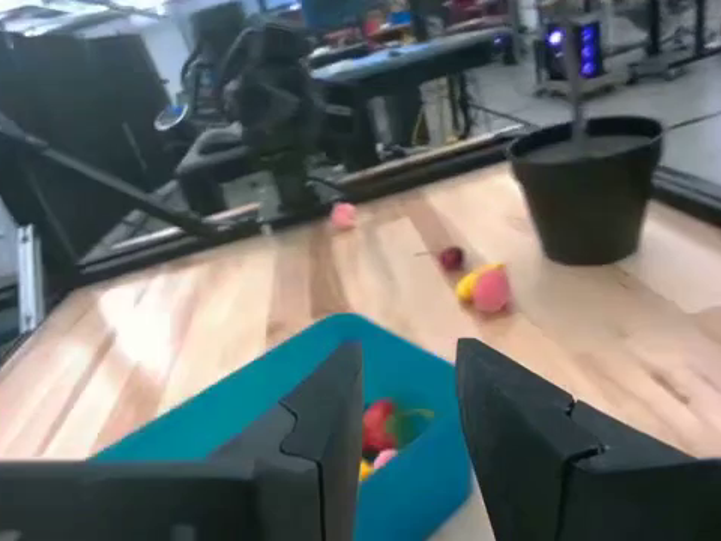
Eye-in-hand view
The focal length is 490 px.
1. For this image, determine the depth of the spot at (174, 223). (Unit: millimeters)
That's 708 millimeters.
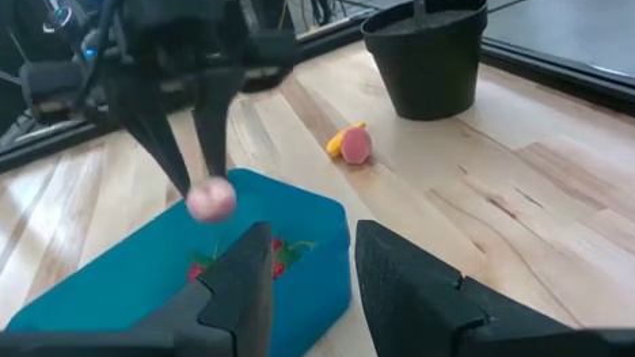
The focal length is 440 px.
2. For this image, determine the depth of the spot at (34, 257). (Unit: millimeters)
That's 430 millimeters.
